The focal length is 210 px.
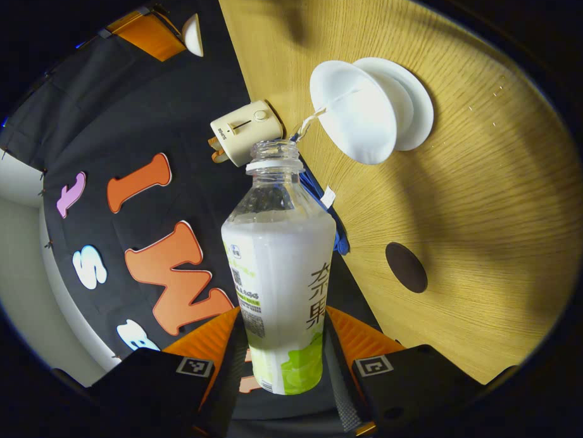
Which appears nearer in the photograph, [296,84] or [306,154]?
[296,84]

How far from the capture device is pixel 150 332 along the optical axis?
53.3 cm

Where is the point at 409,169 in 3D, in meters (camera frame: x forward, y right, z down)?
(0.176, 0.121, -0.057)

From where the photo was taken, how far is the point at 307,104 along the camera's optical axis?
0.293m

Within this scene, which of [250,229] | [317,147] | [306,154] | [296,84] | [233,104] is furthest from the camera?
[233,104]

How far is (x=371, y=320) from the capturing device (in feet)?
1.952

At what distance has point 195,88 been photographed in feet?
1.600

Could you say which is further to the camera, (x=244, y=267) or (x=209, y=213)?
(x=209, y=213)

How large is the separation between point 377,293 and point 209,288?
0.498m

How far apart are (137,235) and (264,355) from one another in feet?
2.235

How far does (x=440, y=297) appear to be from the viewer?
20.4 cm

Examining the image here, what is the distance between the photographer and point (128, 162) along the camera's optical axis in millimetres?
481

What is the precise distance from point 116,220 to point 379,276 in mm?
829

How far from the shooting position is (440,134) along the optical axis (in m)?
0.113

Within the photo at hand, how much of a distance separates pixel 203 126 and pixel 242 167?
21.1 cm

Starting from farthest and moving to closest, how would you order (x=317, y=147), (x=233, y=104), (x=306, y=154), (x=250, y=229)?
(x=233, y=104)
(x=306, y=154)
(x=317, y=147)
(x=250, y=229)

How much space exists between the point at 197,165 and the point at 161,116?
245 mm

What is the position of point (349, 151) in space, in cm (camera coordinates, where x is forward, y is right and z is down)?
(14.5, 4.5, -6.0)

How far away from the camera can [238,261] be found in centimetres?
8.8

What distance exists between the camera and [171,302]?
0.543 metres

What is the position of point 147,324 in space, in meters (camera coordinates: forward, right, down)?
(0.535, -0.554, 0.468)

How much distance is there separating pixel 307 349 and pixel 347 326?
29mm

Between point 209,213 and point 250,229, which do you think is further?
point 209,213
